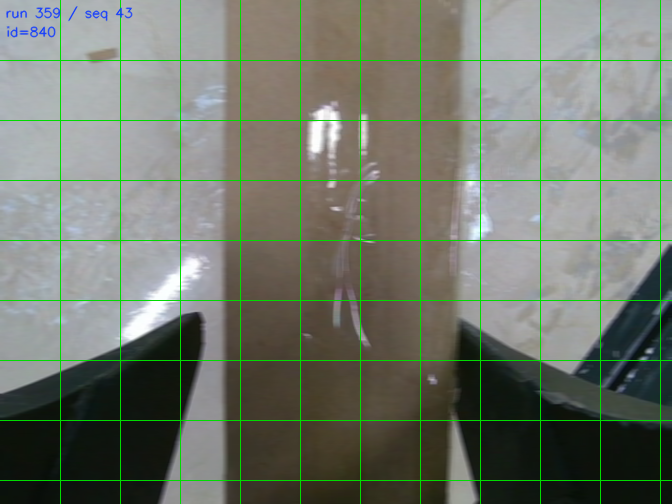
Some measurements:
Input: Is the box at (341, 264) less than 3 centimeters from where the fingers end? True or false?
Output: false
